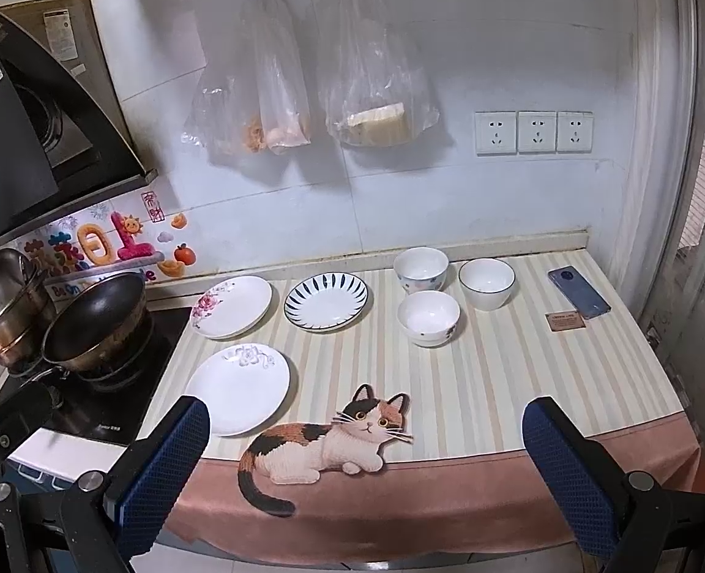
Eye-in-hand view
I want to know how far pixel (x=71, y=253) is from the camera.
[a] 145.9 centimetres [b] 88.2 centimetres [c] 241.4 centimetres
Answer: b
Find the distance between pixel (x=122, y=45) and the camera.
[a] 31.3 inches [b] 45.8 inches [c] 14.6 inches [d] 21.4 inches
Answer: d
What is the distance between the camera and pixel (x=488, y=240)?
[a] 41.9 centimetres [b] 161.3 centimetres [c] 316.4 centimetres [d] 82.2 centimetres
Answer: d
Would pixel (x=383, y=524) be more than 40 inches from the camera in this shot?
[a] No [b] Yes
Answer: a
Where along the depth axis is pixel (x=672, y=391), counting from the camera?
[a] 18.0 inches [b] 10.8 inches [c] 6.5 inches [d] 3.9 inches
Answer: a
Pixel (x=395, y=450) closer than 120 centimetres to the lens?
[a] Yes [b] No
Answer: a
